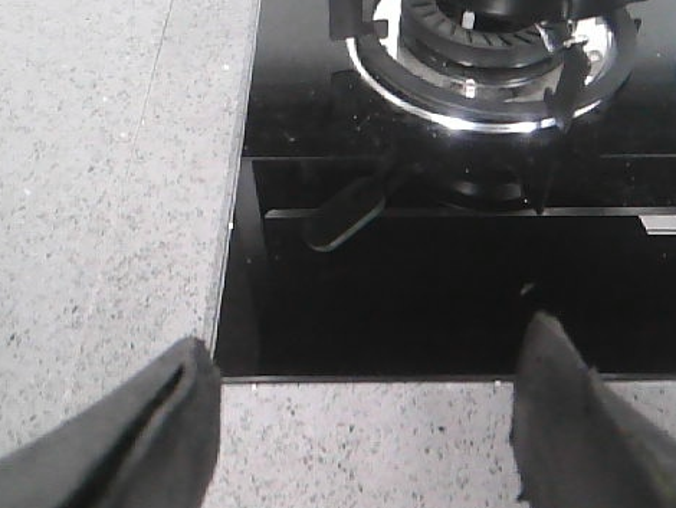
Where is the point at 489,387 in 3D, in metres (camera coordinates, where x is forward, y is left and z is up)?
(0.313, -0.068, -0.060)

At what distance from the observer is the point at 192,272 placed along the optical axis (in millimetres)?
354

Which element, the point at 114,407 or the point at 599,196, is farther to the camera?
the point at 599,196

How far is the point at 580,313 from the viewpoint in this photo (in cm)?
33.0

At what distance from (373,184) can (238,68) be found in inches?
5.21

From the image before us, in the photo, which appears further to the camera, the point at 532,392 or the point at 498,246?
the point at 498,246

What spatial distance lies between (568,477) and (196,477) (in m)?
0.053

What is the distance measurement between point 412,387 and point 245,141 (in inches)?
6.91

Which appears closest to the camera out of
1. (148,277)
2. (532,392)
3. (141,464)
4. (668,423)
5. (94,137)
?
(141,464)

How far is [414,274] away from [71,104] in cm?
23.4

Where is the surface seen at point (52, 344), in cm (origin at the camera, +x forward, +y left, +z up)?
(33.2, 12.9, -4.1)

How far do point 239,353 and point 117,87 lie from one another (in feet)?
0.677

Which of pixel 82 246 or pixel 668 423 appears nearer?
pixel 668 423

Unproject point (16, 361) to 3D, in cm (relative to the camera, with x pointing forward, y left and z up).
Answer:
(32.8, 14.2, -4.8)

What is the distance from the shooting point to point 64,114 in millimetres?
424

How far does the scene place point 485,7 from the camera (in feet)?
1.164

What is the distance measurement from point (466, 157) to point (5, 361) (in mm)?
251

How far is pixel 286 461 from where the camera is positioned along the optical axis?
0.971 feet

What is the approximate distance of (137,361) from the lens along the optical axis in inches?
12.83

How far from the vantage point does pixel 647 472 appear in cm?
7.7

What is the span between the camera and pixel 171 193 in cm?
38.5

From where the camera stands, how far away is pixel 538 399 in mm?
110

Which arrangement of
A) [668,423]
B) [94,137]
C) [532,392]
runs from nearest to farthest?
[532,392] → [668,423] → [94,137]
